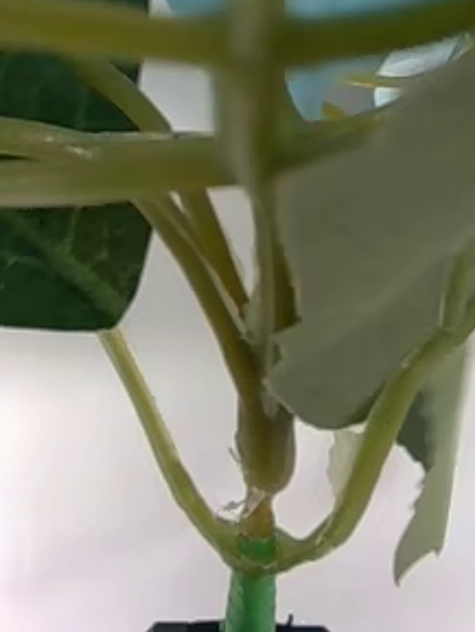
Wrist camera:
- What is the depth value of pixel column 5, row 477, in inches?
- 8.2 inches
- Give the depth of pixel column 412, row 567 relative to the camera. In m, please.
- 0.245 metres
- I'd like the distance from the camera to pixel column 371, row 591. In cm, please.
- 24.3 centimetres
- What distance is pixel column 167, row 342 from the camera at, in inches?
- 8.2 inches
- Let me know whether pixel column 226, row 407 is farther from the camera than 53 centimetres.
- no
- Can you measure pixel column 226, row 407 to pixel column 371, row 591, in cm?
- 7.0 centimetres
